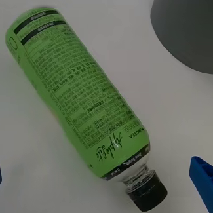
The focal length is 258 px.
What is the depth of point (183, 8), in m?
0.290
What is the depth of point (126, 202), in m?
0.248
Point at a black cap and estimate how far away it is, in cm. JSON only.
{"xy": [148, 197], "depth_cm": 21.3}
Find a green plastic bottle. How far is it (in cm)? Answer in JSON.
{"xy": [77, 98], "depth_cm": 21.4}
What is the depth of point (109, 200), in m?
0.245
